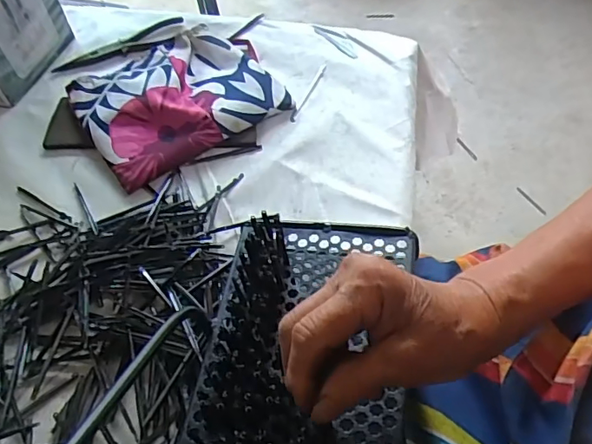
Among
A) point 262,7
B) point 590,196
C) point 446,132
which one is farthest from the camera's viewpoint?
point 262,7

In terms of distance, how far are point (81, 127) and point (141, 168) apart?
4.62 inches

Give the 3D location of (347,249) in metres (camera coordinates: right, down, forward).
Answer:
(0.042, 0.022, 0.428)

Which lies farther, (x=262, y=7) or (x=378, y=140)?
(x=262, y=7)

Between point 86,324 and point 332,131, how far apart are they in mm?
342

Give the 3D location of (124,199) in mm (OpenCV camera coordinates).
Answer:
(-189, -24, 585)

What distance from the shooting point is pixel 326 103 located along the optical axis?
2.159 feet

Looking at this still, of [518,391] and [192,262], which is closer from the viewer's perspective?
[518,391]

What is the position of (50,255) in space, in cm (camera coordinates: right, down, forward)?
(-25.1, 3.4, 54.3)

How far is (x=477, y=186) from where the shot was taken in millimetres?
1273

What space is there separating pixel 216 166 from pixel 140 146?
8.9 centimetres

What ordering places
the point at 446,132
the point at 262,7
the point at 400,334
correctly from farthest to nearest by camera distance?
the point at 262,7 > the point at 446,132 > the point at 400,334

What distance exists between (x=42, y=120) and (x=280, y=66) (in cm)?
32.2

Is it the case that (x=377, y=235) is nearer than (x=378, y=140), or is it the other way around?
(x=377, y=235)

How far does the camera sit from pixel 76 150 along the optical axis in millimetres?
639

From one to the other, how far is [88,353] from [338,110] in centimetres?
38.8

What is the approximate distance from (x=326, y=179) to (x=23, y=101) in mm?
436

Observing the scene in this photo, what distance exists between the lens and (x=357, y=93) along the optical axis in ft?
2.20

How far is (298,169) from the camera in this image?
591 millimetres

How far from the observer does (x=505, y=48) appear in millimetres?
1640

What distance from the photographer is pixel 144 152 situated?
604 millimetres

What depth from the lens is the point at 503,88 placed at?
1.51 meters

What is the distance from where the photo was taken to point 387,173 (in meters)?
0.58
